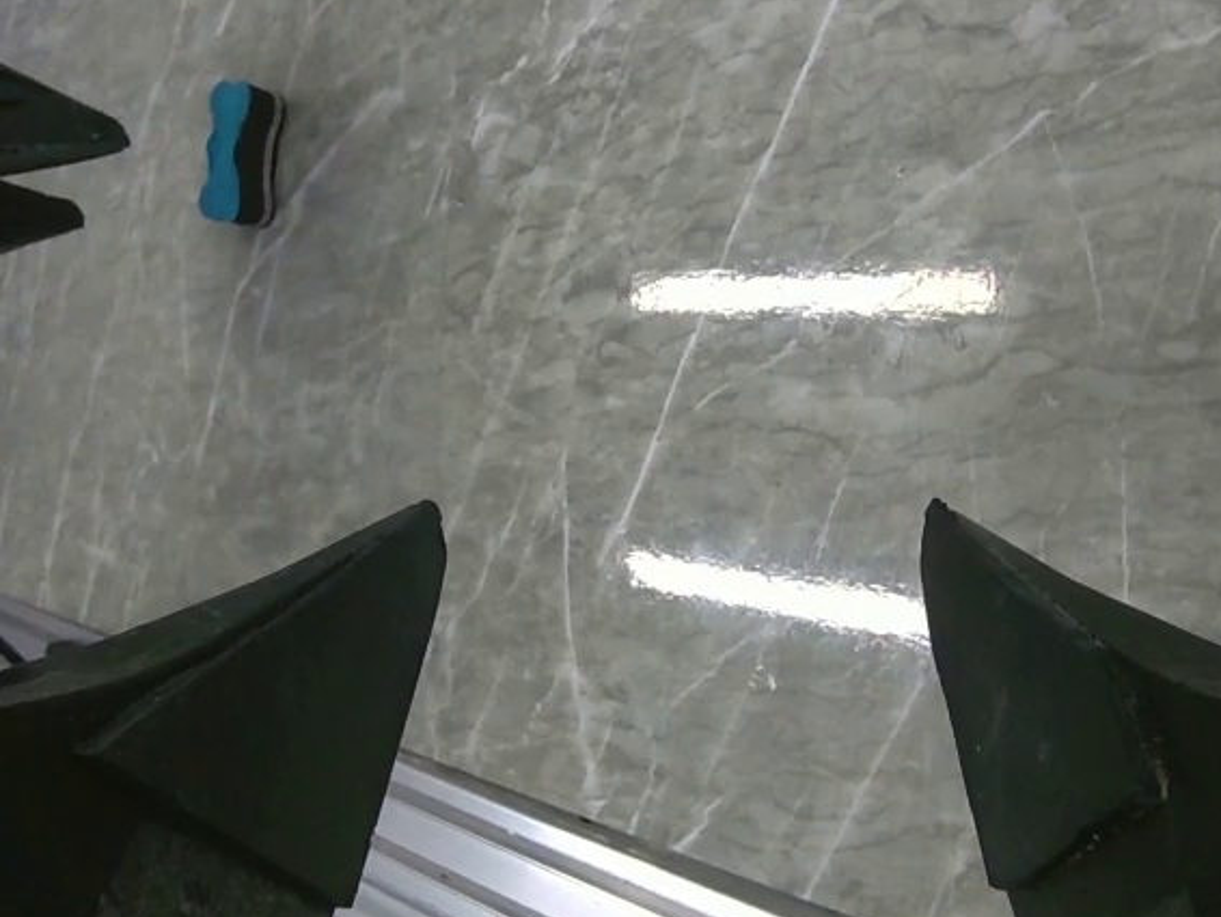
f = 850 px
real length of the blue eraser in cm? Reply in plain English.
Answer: The length of the blue eraser is about 7 cm.
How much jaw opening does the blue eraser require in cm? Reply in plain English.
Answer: The estimated width of the blue eraser is 4 cm.
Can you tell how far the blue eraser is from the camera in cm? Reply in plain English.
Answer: In this image, the depth of the blue eraser is roughly 43 cm.
